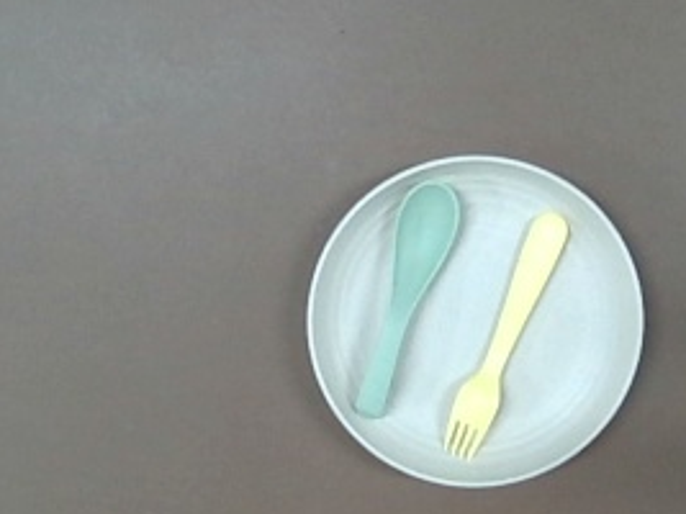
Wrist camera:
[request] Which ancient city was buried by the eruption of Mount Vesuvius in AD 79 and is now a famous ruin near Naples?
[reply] Pompeii
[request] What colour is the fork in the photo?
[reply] Pale yellow
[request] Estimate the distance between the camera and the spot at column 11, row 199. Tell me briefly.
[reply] The depth is 63.4 centimetres.
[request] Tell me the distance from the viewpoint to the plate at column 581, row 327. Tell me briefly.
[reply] About 59.9 centimetres from the camera.
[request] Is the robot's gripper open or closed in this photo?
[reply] The gripper can't be seen in this photo, so there's no way to tell.
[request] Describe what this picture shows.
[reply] A pale green spoon and a pale yellow fork lie on a round, whitish plate on a plain brownish-grey surface.
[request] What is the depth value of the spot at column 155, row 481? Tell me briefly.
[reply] It's 64.0 centimetres away.
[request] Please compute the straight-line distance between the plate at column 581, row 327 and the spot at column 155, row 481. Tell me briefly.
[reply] Around 28.8 centimetres, point to point.
